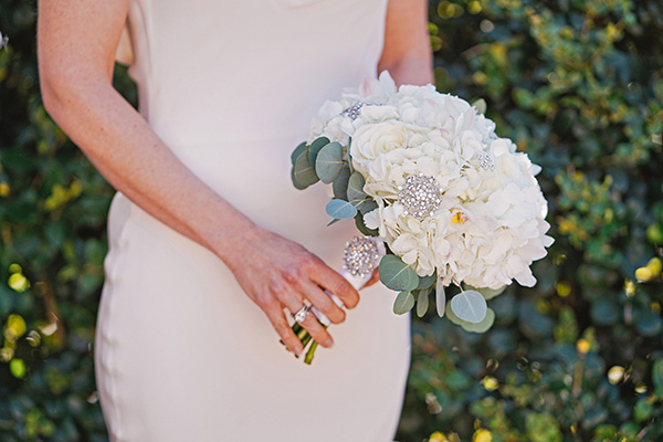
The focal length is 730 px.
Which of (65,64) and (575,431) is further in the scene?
(575,431)

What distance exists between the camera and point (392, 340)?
1.54 metres

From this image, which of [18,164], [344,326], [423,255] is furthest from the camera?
[18,164]

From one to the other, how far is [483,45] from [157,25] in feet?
4.13

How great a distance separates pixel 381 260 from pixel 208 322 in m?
0.42

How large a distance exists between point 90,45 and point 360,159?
1.66 ft

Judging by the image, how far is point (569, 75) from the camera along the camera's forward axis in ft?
7.18

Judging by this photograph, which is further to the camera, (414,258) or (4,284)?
(4,284)

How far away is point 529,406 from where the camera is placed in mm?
2365

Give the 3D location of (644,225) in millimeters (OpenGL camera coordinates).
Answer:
(966, -15, -2236)

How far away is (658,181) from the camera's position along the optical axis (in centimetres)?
226

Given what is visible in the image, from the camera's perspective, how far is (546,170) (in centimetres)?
223

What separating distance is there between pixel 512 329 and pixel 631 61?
0.91 metres

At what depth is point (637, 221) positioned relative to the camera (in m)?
2.23

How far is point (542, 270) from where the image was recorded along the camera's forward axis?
2.28 m

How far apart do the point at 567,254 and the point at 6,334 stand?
69.2 inches

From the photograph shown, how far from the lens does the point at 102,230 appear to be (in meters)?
2.27

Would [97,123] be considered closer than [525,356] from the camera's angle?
Yes

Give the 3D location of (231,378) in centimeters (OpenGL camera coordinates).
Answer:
(-19, -30, -138)

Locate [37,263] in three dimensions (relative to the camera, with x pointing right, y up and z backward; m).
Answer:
(-0.87, -0.13, -2.14)

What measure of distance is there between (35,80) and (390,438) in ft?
4.70

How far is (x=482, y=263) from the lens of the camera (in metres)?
1.10

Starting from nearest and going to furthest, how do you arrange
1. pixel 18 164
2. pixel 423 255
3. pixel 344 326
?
1. pixel 423 255
2. pixel 344 326
3. pixel 18 164
